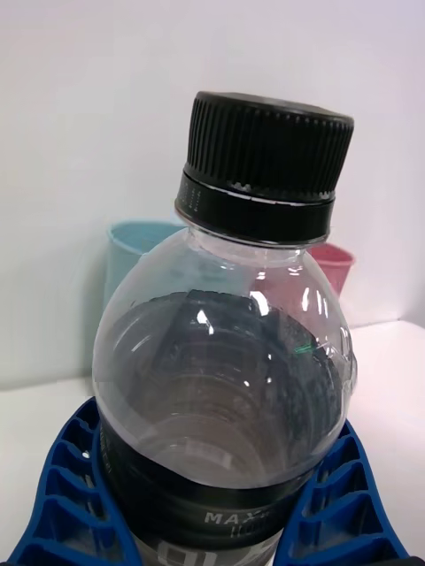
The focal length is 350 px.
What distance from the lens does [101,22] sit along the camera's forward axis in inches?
12.99

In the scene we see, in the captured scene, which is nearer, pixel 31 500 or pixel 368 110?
pixel 31 500

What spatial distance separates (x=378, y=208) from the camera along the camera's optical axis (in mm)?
662

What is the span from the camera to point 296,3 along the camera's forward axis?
0.421m

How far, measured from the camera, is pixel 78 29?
0.323 metres

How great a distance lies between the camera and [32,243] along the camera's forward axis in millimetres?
378

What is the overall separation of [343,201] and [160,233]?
0.353m

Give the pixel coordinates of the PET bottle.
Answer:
(225, 390)

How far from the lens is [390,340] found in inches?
30.80

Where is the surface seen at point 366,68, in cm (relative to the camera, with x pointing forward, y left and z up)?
(51.5, -23.2, 32.4)

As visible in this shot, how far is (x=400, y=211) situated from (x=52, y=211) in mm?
650

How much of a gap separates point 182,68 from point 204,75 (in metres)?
0.027

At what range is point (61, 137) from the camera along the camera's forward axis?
0.352 m

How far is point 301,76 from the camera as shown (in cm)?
46.5

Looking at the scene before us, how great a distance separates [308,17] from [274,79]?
8.5 cm

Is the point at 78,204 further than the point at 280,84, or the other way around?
the point at 280,84

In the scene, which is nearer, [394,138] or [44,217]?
[44,217]

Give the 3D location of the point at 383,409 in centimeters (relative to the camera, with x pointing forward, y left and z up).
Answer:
(53.6, -26.8, -19.4)
